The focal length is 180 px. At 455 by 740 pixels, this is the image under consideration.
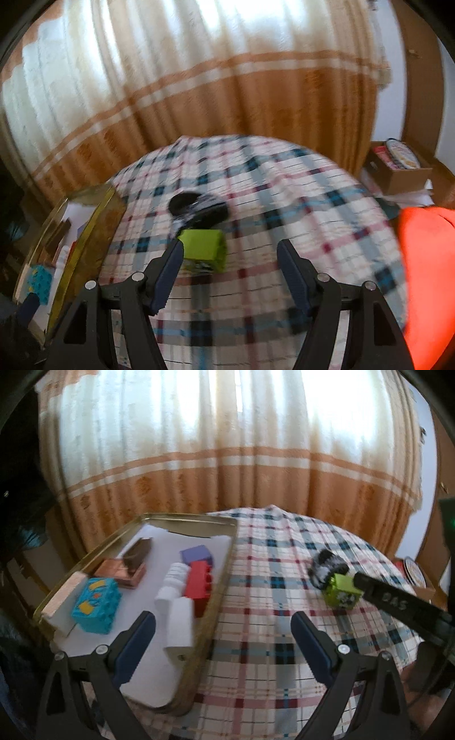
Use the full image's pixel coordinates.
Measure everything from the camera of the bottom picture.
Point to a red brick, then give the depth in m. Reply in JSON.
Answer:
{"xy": [199, 586], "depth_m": 0.177}

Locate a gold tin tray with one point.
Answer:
(211, 626)

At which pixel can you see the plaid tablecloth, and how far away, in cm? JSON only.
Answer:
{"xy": [270, 598], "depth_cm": 21.3}

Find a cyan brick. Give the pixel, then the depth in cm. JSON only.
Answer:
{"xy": [97, 606], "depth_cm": 14.4}

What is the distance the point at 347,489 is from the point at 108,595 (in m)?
0.796

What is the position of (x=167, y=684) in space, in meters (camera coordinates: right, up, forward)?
(-0.048, -0.102, 0.118)

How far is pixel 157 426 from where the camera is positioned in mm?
498

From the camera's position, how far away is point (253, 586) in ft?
0.756

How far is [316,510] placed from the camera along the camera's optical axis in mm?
558

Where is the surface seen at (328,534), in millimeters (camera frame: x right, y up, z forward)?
(237, 67, 331)

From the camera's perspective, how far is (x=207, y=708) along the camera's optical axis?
0.358 ft

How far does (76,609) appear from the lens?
135 mm

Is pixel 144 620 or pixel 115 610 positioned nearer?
pixel 144 620

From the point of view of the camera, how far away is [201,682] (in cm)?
13.0

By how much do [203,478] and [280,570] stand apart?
1.572 ft

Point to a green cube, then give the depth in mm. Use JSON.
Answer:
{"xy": [341, 593], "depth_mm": 175}

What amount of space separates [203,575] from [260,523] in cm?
23.3

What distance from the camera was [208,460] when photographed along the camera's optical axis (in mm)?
519

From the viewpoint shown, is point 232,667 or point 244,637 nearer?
point 232,667

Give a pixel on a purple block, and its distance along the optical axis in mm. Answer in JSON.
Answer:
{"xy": [197, 555], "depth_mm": 244}

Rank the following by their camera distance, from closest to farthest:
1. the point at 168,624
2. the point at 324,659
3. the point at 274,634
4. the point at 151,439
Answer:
the point at 324,659 → the point at 168,624 → the point at 274,634 → the point at 151,439

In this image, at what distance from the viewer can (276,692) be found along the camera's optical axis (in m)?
0.118

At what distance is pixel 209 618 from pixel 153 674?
76 millimetres
